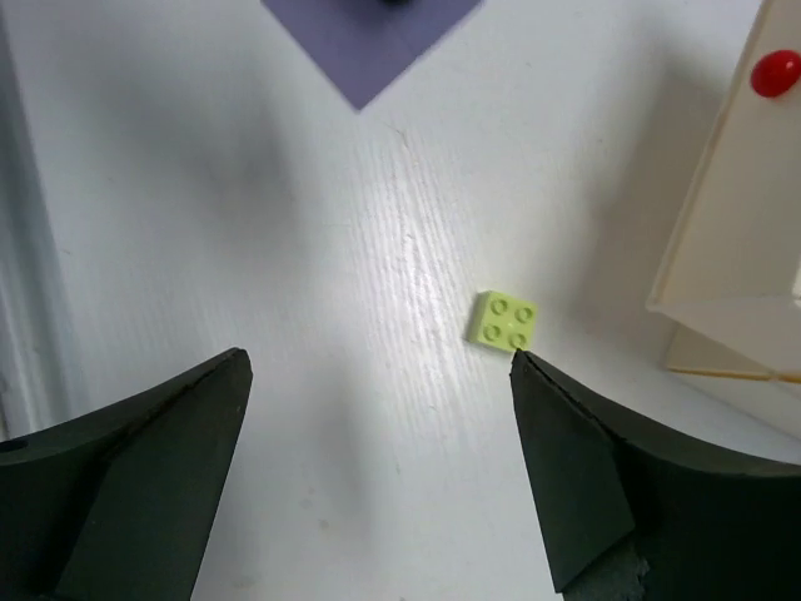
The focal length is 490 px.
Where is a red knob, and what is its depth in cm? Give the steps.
Pixel: (777, 71)
Edges: (775, 51), (775, 97)
Apparent size = 97 - 51 = 46 px
Real size ≈ 1.9 cm
Distance from the camera = focal length · real size / apparent size = 490 · 1.9 / 46 = 20.2 cm
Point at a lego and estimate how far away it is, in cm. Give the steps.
Pixel: (502, 324)
Edges: (473, 314), (532, 330)
Apparent size = √((532 - 473)² + (330 - 314)²) = 61 px
Real size ≈ 3.6 cm
Distance from the camera = focal length · real size / apparent size = 490 · 3.6 / 61 = 28.9 cm
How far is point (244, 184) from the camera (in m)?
0.286
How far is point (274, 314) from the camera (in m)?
0.283
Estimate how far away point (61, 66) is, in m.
0.273
